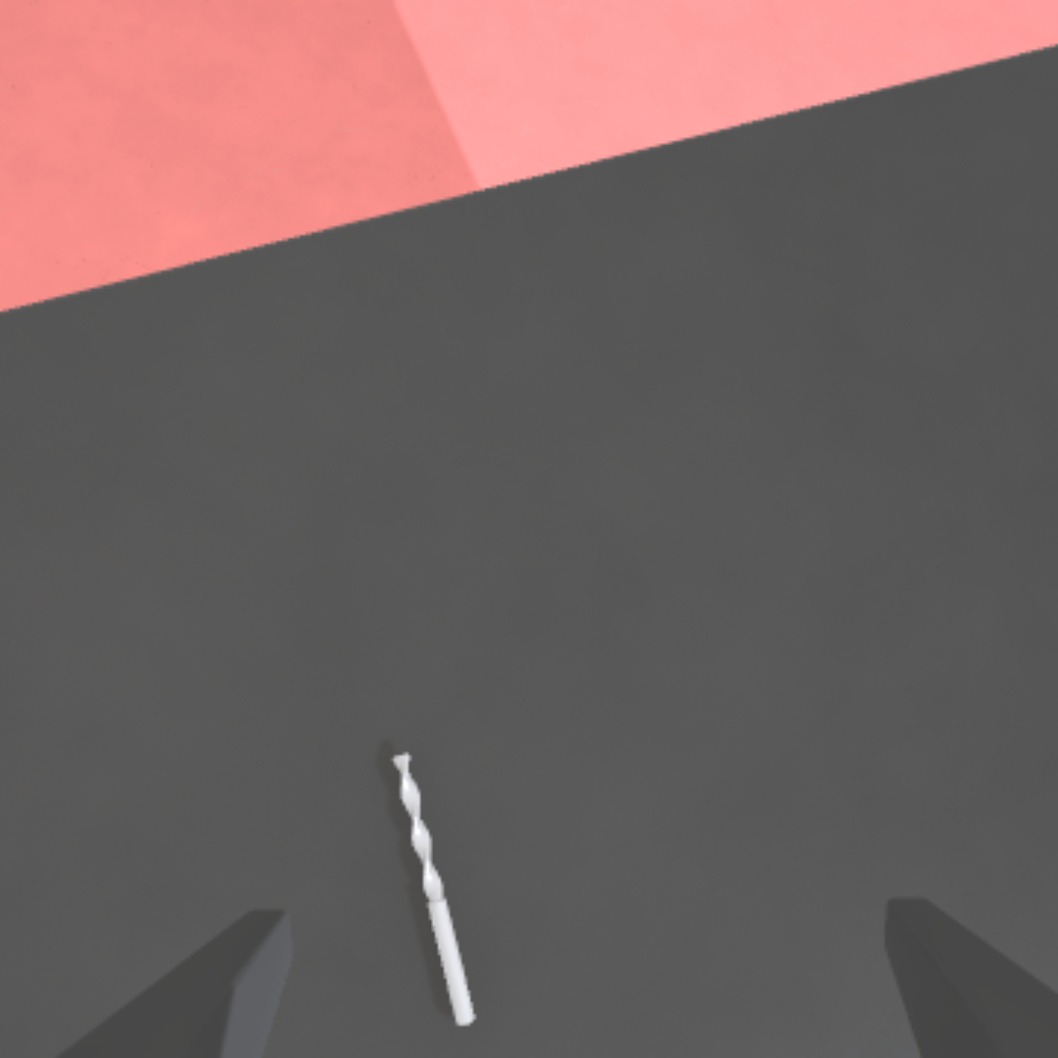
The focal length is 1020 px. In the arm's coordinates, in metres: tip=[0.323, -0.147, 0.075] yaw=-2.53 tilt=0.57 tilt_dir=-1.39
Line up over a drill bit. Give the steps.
Drill bit: pixel (436, 900)
Going straight down, the gripper lands at: (482, 879)
Gap right in the picture ~ -0.012 m
Gap up in the picture ~ -0.005 m
Picture right, in the arm's axes = (cos(yaw), sin(yaw)) = (cos(-2.53), sin(-2.53)) = (-0.819, -0.574)
Picture up, in the arm's axes = (-sin(yaw), cos(yaw)) = (0.574, -0.819)
Move = gap right * picture right + gap up * picture up = -0.012 * (-0.819, -0.574) + (-0.005) * (0.574, -0.819) = (0.007, 0.011) m
Goal = tip + move = (0.323, -0.147) + (0.007, 0.011) = (0.330, -0.136) m
Distance to move = sqrt(0.007**2 + 0.011**2) = 0.013 m
Lined up before moving (within 0.02 m)? 0.013 < 0.02, so yes
